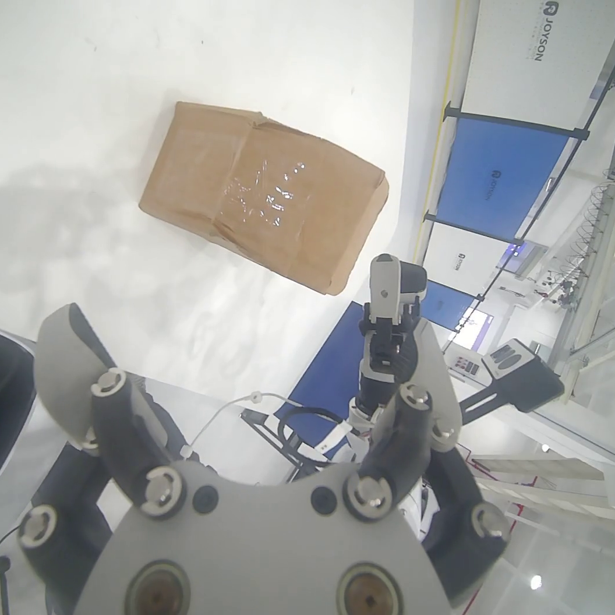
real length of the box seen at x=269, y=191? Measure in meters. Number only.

0.150

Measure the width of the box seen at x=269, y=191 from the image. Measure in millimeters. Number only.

74

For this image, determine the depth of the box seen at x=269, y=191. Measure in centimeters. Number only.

15.8

